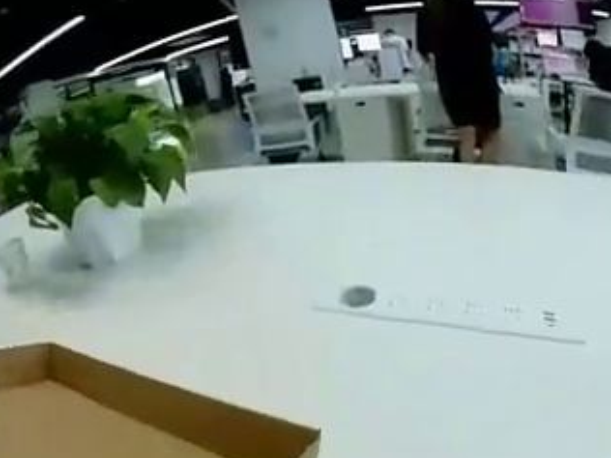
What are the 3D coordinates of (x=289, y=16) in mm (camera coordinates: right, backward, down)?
(-75, -5057, -2903)

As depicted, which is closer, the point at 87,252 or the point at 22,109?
the point at 87,252

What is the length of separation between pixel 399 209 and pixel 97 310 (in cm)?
49.5

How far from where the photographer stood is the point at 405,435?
0.869ft

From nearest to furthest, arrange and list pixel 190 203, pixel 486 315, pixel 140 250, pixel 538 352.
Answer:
pixel 538 352 → pixel 486 315 → pixel 140 250 → pixel 190 203

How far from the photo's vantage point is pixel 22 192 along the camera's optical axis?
1.733 feet

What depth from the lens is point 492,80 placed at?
232.8 centimetres

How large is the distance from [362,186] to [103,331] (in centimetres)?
56.2

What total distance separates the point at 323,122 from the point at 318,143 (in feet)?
0.666

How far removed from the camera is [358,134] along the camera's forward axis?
3.091 metres

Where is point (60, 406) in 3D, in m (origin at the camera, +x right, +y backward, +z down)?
(-0.199, -0.270, 0.145)

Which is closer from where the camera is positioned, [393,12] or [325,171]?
[325,171]

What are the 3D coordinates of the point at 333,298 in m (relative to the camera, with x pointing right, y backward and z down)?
(0.032, -0.450, 0.076)

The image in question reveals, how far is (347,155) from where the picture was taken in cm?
319.5

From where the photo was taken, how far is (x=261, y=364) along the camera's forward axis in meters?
0.360

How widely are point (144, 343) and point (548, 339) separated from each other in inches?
16.63

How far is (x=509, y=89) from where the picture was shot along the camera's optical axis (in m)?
2.591

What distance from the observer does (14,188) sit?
0.524 metres

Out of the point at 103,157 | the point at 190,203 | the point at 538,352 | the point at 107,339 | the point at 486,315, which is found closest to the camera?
the point at 538,352

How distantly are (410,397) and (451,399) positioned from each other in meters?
0.034

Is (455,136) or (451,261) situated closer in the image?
(451,261)

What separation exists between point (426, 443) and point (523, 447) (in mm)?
76

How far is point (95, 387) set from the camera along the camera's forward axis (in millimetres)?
294
